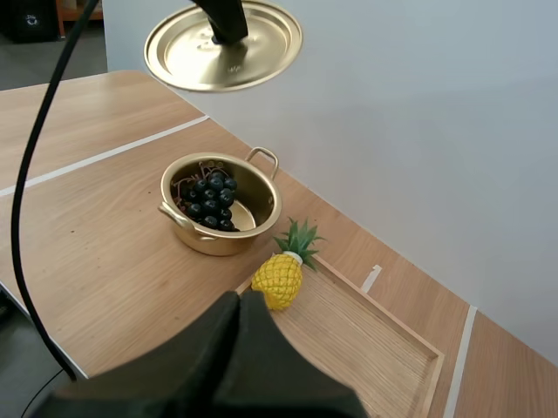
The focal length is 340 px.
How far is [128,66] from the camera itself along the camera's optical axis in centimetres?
76.6

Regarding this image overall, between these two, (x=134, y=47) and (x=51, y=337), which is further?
(x=134, y=47)

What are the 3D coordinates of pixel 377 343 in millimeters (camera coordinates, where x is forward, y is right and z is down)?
(443, 126, 173)

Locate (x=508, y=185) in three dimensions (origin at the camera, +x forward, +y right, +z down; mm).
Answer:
(446, 303, -37)

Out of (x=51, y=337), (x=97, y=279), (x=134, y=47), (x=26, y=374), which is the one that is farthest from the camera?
(x=26, y=374)

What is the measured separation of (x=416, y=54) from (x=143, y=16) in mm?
544

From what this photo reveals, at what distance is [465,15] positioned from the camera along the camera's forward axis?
39.0cm

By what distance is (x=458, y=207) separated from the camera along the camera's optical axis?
0.498 metres

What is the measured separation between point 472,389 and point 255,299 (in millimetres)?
479

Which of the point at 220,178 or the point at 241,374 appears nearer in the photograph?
the point at 241,374

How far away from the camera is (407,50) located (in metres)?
0.441

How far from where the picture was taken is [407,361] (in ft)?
1.436

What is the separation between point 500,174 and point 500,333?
267mm

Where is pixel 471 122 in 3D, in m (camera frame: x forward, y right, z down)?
(0.437, 0.248, -0.118)

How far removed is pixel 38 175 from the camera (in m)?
0.469

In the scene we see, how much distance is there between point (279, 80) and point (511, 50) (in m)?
0.328

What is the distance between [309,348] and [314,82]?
395 mm

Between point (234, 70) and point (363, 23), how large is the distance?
228 mm

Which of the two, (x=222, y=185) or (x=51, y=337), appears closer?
(x=51, y=337)

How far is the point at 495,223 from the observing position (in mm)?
477

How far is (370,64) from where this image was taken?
475mm

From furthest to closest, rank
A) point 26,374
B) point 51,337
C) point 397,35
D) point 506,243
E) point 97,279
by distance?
point 26,374 → point 506,243 → point 397,35 → point 97,279 → point 51,337

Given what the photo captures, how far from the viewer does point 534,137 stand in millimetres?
407
